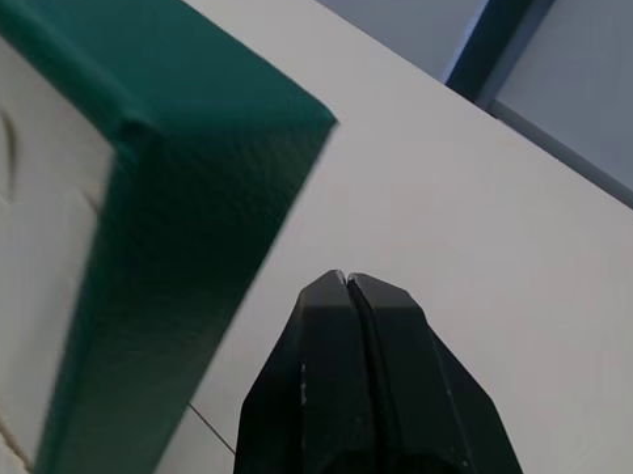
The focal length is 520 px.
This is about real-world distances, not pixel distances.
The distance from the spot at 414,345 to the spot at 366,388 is 1.0 cm.
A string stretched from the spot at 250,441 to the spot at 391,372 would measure 2.0 cm.
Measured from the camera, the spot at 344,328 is 7.3 cm away.
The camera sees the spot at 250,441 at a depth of 6.3 cm.
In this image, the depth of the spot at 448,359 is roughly 7.2 cm.
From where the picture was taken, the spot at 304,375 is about 6.5 cm away.
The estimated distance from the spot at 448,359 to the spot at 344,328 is 1.5 cm.
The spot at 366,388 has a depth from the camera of 6.5 cm.
